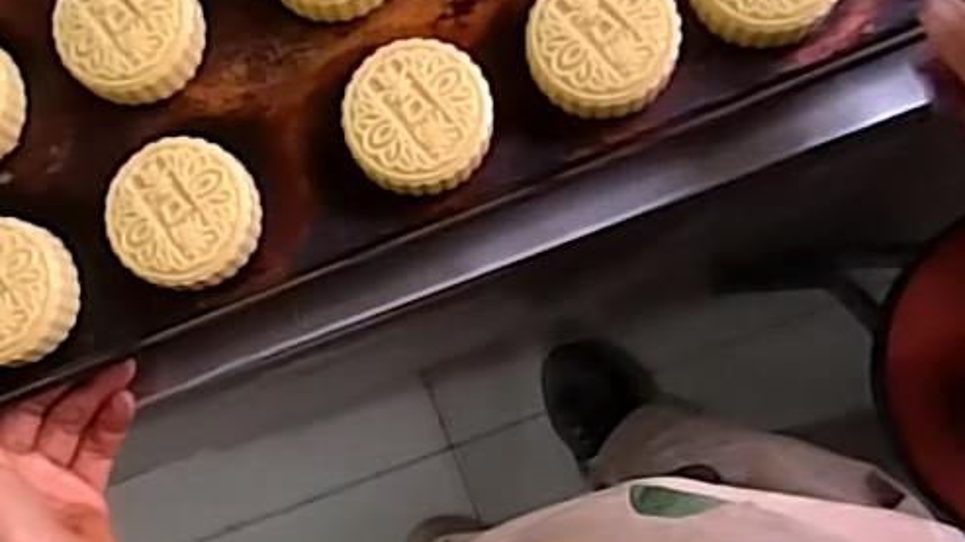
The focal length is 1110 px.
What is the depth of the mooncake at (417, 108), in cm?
49.7
